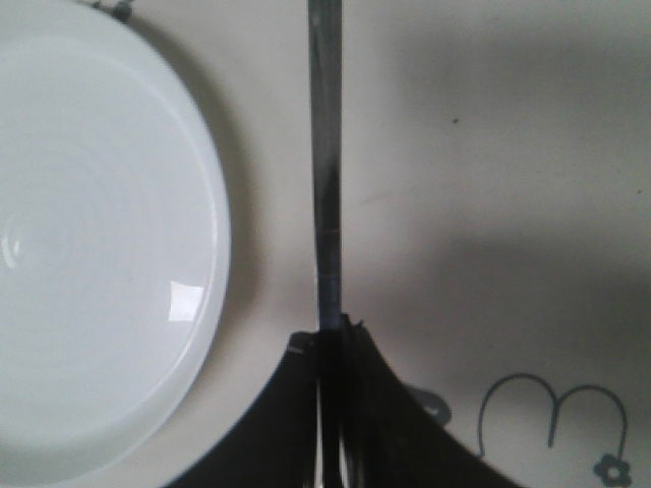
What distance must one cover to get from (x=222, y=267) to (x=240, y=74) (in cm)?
7.5

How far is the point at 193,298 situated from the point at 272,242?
3.7cm

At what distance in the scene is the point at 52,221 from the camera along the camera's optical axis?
0.205 m

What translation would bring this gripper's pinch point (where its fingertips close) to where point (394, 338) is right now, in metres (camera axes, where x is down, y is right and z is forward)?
(0.007, 0.023, 0.068)

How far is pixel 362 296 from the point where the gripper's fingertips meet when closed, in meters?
0.072

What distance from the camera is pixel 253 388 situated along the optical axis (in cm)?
19.4

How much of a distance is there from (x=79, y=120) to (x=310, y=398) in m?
0.166

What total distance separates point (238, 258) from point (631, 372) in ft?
0.472

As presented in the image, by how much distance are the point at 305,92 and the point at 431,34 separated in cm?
5.0

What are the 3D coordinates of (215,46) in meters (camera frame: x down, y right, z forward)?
(-0.072, -0.042, 0.195)

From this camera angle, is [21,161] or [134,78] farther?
[21,161]

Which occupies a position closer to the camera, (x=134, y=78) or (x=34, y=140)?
(x=134, y=78)

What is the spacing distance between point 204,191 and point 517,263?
0.382 feet

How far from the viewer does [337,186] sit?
90 mm

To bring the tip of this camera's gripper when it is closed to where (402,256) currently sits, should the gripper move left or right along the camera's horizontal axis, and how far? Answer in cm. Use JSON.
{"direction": "right", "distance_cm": 2.6}

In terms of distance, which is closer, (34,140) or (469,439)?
(469,439)

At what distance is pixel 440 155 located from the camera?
0.181 meters

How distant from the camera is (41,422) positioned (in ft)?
0.683

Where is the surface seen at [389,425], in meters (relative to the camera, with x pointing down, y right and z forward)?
(0.029, 0.010, 0.075)

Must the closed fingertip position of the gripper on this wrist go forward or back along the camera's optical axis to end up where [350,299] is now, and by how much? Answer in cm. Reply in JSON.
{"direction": "forward", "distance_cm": 7.1}

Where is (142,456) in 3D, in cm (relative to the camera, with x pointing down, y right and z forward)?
(9.0, -7.2, 20.3)

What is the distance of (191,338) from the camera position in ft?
0.632

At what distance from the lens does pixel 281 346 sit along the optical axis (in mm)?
192

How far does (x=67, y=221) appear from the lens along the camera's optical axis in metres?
0.204

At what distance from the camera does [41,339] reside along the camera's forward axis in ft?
0.679
